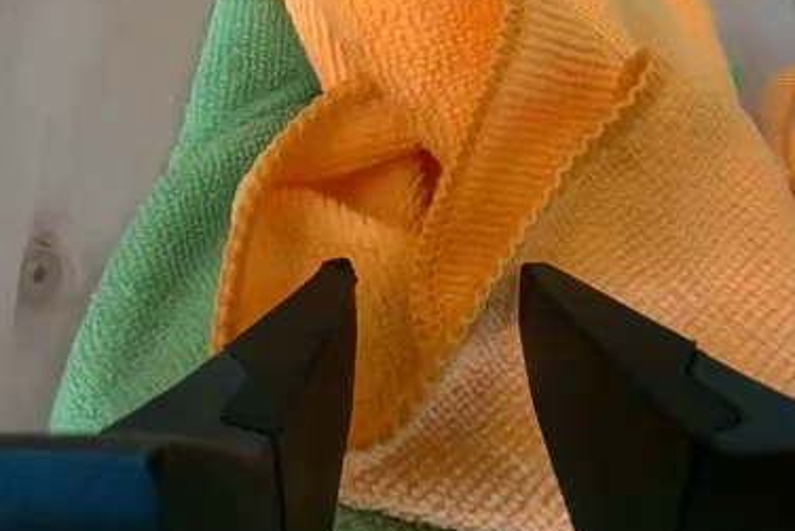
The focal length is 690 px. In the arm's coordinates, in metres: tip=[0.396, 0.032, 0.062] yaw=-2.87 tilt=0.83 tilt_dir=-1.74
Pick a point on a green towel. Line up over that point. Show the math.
Green towel: pixel (170, 293)
Spot straight below the gripper: (436, 293)
Offset right in the picture ~ -0.035 m
Offset up in the picture ~ 0.006 m
Picture right, in the arm's axes = (cos(yaw), sin(yaw)) = (cos(-2.87), sin(-2.87)) = (-0.963, -0.268)
Picture up, in the arm's axes = (-sin(yaw), cos(yaw)) = (0.268, -0.963)
Move = offset right * picture right + offset up * picture up = -0.035 * (-0.963, -0.268) + 0.006 * (0.268, -0.963) = (0.035, 0.004) m
New position = tip + move = (0.396, 0.032) + (0.035, 0.004) = (0.431, 0.036) m
Length of the move = sqrt(0.035**2 + 0.004**2) = 0.035 m
Lined up already (within 0.02 m)? 0.035 >= 0.02, so no
